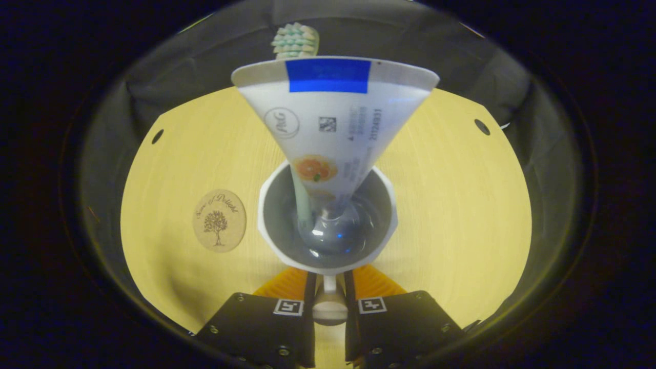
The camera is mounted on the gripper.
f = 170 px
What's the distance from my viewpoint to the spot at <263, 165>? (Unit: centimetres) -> 19.5 cm
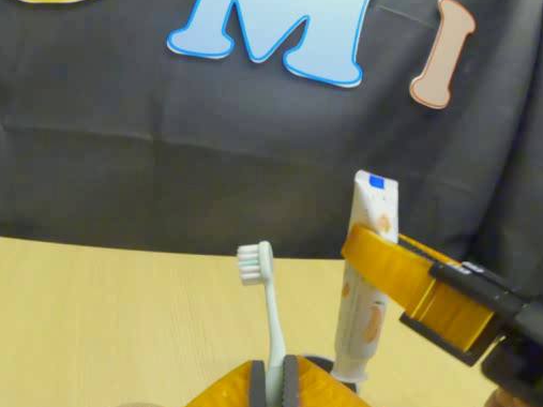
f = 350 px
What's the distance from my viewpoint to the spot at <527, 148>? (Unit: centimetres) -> 79.6 cm
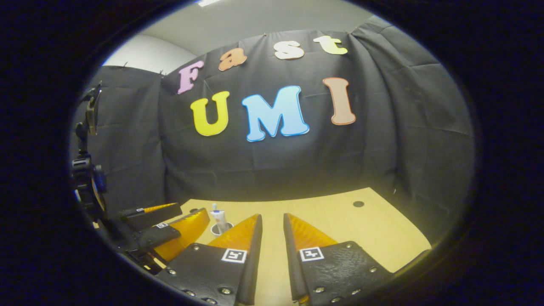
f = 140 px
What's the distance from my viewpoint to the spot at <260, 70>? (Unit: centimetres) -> 69.3 cm
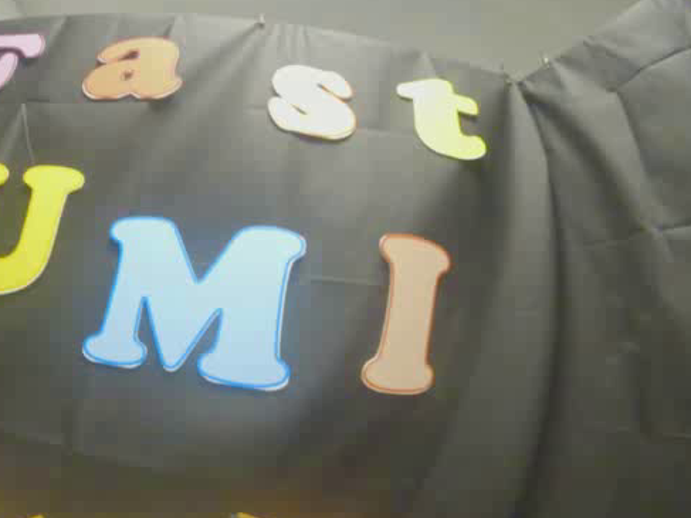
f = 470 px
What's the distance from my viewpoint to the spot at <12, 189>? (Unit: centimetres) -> 72.1 cm
